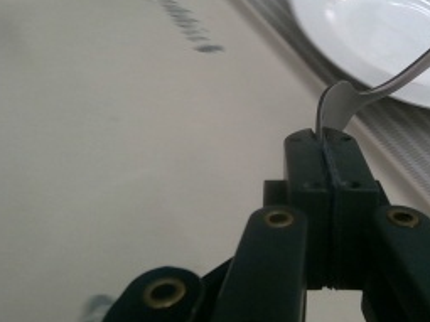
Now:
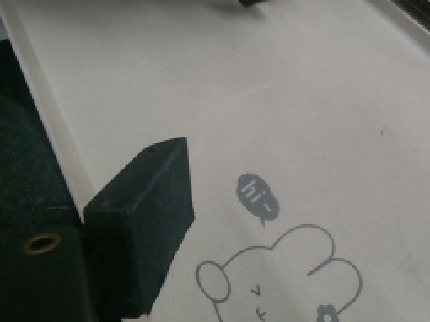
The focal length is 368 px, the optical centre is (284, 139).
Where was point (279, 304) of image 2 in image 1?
out of view
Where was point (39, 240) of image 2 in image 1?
on the gripper
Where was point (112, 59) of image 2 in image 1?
out of view
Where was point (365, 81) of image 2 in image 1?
[263, 163]
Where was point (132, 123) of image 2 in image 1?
out of view
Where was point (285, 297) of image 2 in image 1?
out of view
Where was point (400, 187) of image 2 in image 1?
hidden
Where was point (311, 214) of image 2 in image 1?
out of view
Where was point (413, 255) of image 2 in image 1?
out of view
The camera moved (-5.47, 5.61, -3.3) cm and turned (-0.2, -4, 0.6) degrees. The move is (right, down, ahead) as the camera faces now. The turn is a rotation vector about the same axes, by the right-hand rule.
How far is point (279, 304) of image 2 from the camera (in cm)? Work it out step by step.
In image 1: out of view, so can't triangulate
Estimated depth ≈ 17.9 cm
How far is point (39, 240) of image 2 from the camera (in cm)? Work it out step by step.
In image 1: it moves with the camera, so can't triangulate
Estimated depth ≈ 6.3 cm
